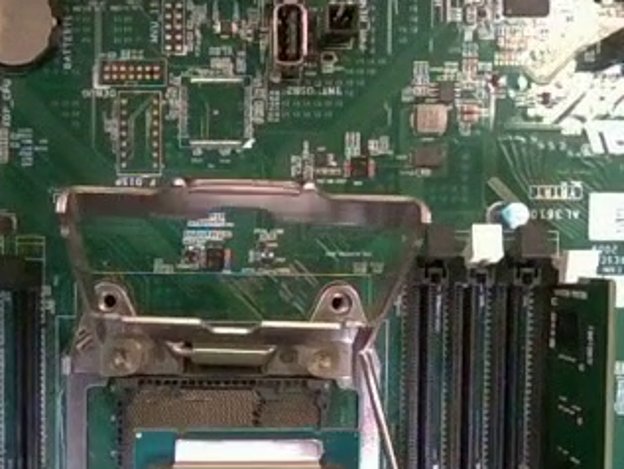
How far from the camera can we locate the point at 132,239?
0.185 metres

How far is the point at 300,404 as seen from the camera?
183 millimetres

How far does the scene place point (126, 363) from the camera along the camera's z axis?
0.177 metres

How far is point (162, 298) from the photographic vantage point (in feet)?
0.610

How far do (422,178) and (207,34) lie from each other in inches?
2.46

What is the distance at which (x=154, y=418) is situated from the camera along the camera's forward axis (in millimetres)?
178

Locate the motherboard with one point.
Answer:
[152, 91]

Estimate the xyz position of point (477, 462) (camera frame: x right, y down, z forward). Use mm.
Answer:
(39, 55, 191)

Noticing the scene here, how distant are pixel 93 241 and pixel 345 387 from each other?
0.070 metres

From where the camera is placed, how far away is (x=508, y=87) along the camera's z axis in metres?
0.198

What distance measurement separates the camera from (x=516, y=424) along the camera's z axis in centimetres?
19.2

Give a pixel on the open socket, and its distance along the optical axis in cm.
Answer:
[229, 399], 18.1 cm

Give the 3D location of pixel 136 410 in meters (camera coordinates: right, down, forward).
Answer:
(-0.041, 0.042, 0.179)

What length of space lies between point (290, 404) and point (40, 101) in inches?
3.73

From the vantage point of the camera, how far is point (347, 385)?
0.617 feet

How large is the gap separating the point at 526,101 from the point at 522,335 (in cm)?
5.6
